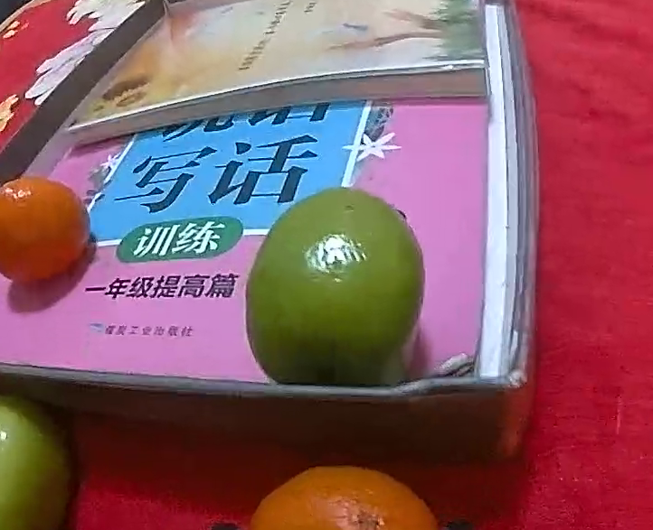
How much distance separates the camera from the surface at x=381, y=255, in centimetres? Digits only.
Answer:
11.4
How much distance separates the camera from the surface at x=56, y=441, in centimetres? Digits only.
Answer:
14.2
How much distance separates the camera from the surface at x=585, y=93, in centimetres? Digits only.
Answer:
20.1
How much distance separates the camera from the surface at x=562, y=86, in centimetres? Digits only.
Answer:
20.7
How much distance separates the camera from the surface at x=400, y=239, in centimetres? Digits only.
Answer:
11.9
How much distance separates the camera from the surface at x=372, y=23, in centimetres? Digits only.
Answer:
26.6
